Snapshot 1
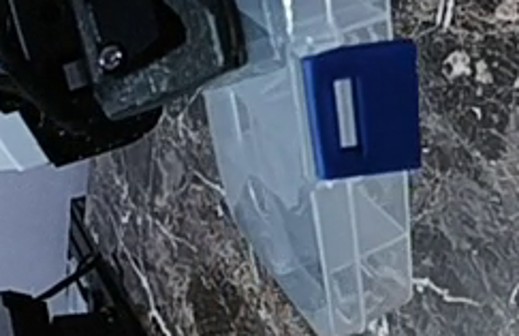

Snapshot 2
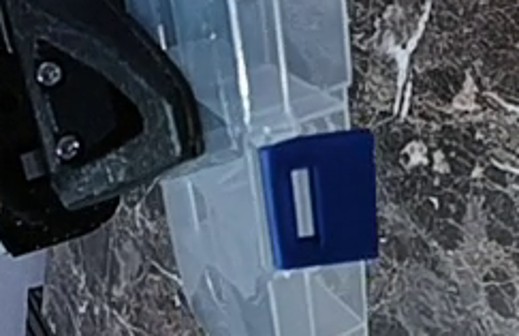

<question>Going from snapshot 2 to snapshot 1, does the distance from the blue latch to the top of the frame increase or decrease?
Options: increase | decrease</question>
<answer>decrease</answer>
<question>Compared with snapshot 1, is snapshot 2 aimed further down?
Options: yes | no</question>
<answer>no</answer>
